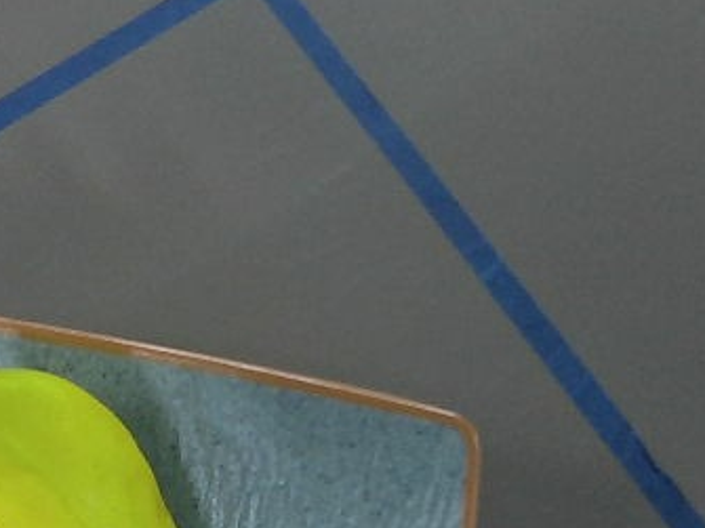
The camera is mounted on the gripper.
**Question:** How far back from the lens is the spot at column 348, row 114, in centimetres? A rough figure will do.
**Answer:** About 34 centimetres.

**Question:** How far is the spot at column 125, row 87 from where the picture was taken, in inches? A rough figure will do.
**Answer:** 13 inches or so.

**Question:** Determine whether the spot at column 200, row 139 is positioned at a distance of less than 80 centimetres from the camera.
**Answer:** Yes

